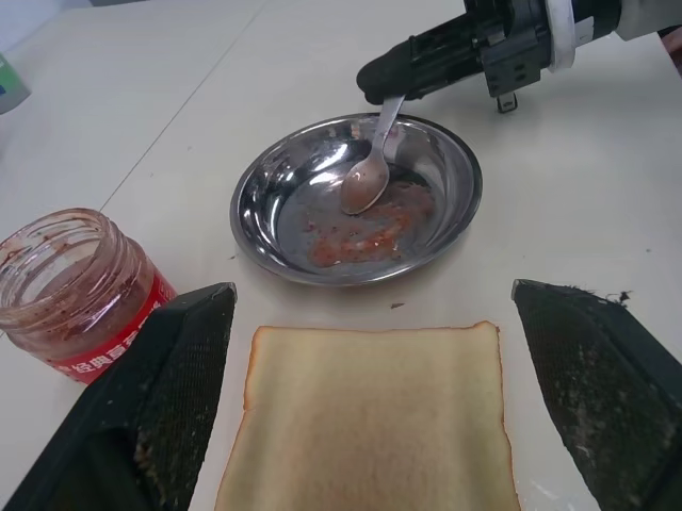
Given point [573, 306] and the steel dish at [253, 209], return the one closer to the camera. Point [573, 306].
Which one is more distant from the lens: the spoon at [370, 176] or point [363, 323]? The spoon at [370, 176].
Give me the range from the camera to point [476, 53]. 229 mm.
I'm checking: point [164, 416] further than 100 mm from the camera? No.
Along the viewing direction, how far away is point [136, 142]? 360 mm.
